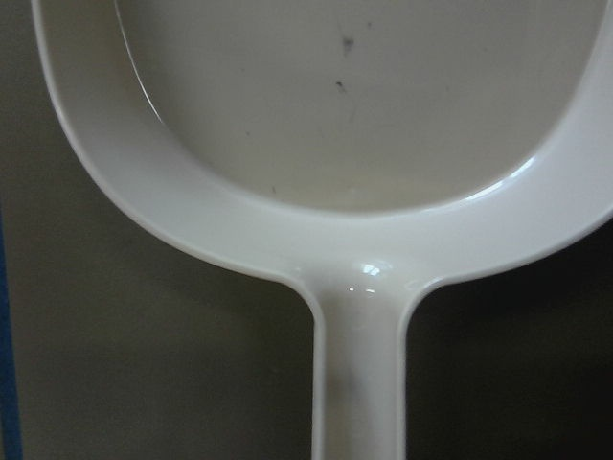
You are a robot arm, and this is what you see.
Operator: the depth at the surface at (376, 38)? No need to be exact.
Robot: The surface at (376, 38) sits 18 cm from the camera.
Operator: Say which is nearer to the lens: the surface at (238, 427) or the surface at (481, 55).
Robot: Between the surface at (238, 427) and the surface at (481, 55), the one more in the foreground is the surface at (481, 55).
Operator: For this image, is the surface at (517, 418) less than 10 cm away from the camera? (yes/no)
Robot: no
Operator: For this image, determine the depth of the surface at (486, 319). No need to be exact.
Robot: From the lens, the surface at (486, 319) is about 20 cm away.
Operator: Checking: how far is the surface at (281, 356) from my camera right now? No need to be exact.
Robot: The surface at (281, 356) appears at a camera distance of 21 cm.
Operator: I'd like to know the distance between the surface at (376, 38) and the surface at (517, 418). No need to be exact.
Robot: A straight line from the surface at (376, 38) to the surface at (517, 418) would be 18 cm long.
